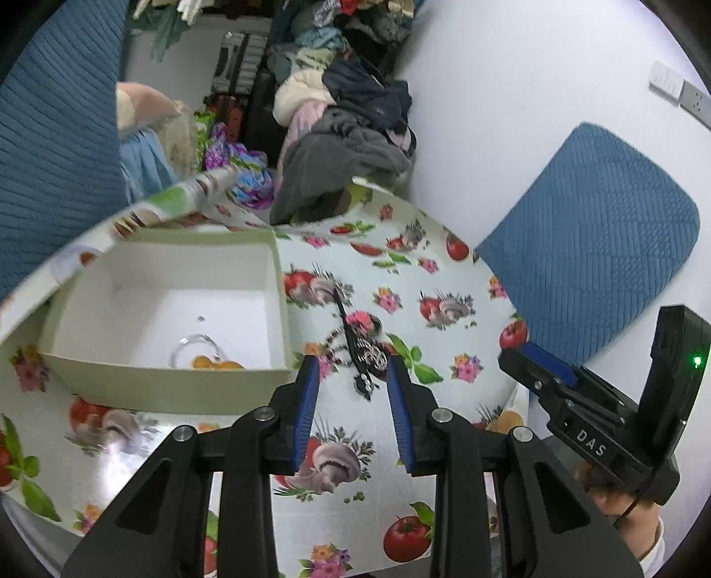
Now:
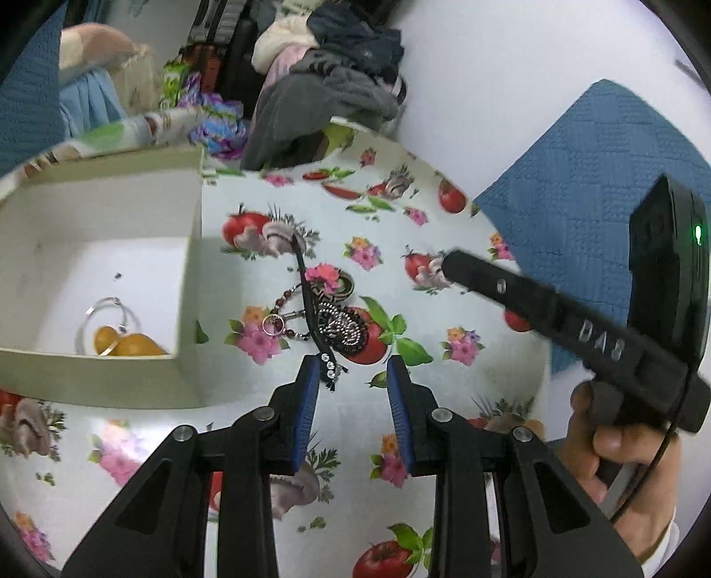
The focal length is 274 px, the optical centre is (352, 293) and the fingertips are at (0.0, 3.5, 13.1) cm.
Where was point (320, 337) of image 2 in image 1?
[359, 363]
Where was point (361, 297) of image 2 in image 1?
[387, 334]
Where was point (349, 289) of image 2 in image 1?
[378, 328]
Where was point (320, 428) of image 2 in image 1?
[361, 426]
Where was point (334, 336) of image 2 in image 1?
[369, 363]
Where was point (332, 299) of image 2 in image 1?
[366, 336]
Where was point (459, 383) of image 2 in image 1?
[465, 397]
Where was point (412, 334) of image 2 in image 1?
[426, 361]
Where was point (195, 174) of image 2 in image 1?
[269, 247]
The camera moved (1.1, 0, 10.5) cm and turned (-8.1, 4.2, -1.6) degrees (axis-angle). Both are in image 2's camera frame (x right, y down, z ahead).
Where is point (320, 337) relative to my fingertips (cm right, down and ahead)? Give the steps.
Same point in image 1: (359, 363)
Lens distortion: small
Corrected for the turn = (359, 363) rotated by (8.1, -4.2, 1.6) degrees = (338, 323)
Shift in x = 338 - 320 = 18 px
Pixels from centre = 338 - 352 = -14 px
Depth = (focal length × move right - pixels from centre × move ahead) / shift = (274 × 1.1 - (-14) × 10.5) / 18 = (301.4 - (-147)) / 18 = 448.4 / 18 = 24.9 cm
Right of the camera = (x - centre x) × depth / focal length = (320 - 352) × 24.9 / 274 = -2.9 cm
Down from the camera = (y - centre y) × depth / focal length = (337 - 293) × 24.9 / 274 = 4.0 cm
Offset = (right, down, depth) - fingertips = (-2.9, 4.0, 24.9) - (0.0, 3.5, 13.1) = (-2.9, 0.5, 11.8) cm
Between the fingers? no
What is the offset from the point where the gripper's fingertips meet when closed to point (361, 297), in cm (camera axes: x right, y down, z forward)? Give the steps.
Same point in image 1: (387, 334)
Lens distortion: small
Corrected for the turn = (387, 334) rotated by (8.1, -4.2, 1.6) degrees = (366, 295)
Shift in x = 366 - 361 = 5 px, too small to triangulate
Depth ≈ 31.3 cm
Right of the camera = (x - centre x) × depth / focal length = (361 - 352) × 31.3 / 274 = 1.0 cm
Down from the camera = (y - centre y) × depth / focal length = (297 - 293) × 31.3 / 274 = 0.5 cm
Offset = (right, down, depth) - fingertips = (1.0, 0.5, 31.3) - (0.0, 3.5, 13.1) = (1.0, -3.0, 18.2) cm
Between the fingers? no
